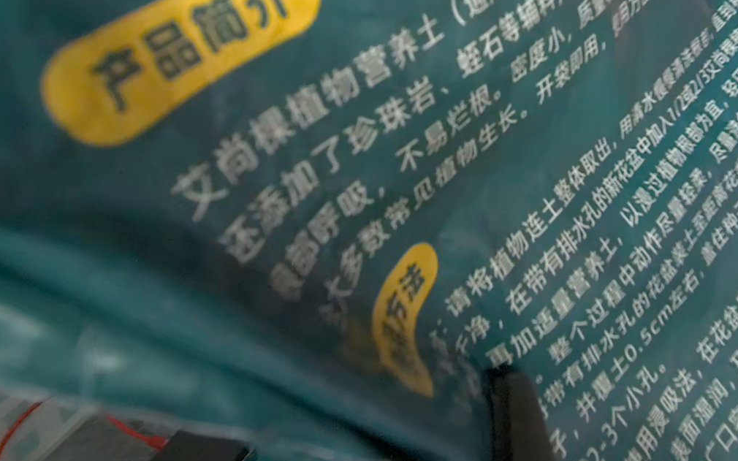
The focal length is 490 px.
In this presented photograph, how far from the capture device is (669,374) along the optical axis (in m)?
0.11

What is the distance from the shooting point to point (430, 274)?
95 mm

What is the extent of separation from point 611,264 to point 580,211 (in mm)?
15

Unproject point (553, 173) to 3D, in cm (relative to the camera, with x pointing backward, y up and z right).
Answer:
(-10.4, 1.2, 4.2)

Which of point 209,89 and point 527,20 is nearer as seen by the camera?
point 209,89

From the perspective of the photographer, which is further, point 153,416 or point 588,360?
point 588,360

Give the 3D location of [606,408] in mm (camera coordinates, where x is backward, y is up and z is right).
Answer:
(-108, -37, 54)

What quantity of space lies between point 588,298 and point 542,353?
1.6 cm

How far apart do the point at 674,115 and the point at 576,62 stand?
3.6 centimetres

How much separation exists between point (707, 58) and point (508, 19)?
0.238 feet

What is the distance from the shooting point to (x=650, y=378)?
0.362ft

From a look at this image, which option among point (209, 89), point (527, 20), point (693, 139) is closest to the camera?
point (209, 89)

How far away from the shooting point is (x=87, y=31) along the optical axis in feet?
0.20

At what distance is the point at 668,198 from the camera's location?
0.11 meters

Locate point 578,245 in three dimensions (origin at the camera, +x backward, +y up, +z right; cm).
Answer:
(-10.7, -0.4, 4.8)

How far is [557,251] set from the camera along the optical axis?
10.6cm

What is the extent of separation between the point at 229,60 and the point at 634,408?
0.11 meters

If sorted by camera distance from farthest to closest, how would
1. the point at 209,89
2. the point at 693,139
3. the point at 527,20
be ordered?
the point at 693,139 → the point at 527,20 → the point at 209,89

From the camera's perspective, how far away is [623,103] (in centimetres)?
10.8

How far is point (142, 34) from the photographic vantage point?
0.206 ft

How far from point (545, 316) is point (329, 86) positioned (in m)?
0.07

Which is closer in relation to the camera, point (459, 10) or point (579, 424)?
point (459, 10)

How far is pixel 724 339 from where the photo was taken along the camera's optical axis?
11.5cm
